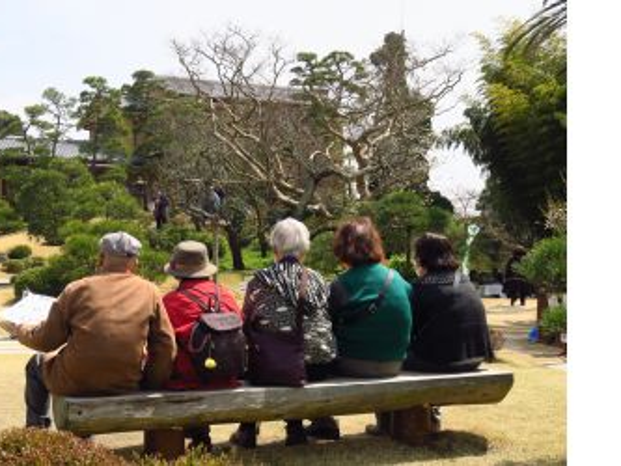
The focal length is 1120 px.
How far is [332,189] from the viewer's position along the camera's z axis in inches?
655

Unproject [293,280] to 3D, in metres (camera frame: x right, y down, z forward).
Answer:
(-0.05, 0.15, 3.65)

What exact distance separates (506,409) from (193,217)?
1312 cm

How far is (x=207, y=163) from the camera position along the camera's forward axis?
1754cm

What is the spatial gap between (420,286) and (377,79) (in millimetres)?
12492

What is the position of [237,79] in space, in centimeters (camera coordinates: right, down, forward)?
(-98, -209, 1528)

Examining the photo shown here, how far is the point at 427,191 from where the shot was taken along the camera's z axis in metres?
15.8

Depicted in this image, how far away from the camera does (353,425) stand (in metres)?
4.61

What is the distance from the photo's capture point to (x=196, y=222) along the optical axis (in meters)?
18.0

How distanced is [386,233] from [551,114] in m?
2.75

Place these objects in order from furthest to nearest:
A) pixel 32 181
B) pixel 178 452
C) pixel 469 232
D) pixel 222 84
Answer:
1. pixel 32 181
2. pixel 222 84
3. pixel 469 232
4. pixel 178 452

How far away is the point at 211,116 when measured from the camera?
15734 mm

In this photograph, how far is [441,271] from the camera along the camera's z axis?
4.06 metres

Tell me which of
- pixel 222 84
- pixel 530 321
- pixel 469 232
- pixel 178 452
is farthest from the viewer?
pixel 222 84

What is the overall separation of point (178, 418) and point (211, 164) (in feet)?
46.3

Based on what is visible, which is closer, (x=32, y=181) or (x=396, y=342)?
(x=396, y=342)

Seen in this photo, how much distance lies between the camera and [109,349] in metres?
3.28

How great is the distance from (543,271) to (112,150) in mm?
12632

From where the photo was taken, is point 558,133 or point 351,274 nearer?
point 351,274

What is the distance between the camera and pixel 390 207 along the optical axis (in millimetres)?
13555

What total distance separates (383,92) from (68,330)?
13.0 meters

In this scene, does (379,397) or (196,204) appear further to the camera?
(196,204)

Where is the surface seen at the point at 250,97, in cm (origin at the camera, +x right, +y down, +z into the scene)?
(-81, -184, 1531)
